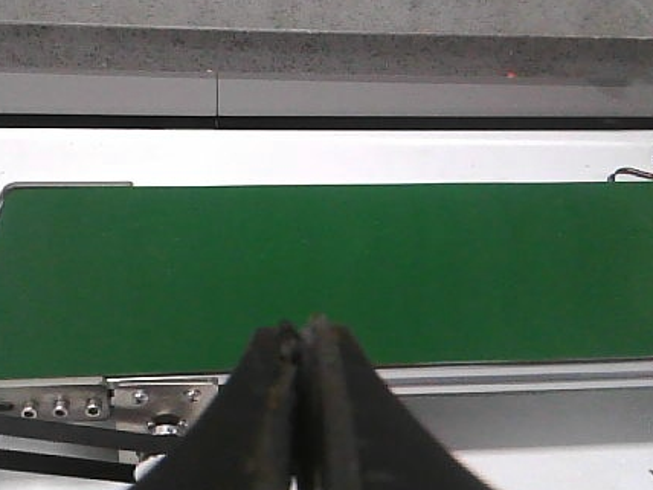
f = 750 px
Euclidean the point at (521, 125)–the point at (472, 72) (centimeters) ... 8.7
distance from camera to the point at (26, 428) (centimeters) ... 33.7
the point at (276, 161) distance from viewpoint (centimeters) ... 61.7
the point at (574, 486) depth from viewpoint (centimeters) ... 41.2
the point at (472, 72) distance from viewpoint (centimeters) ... 63.3
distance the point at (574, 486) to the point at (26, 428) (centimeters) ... 27.9
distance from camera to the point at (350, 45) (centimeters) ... 60.2
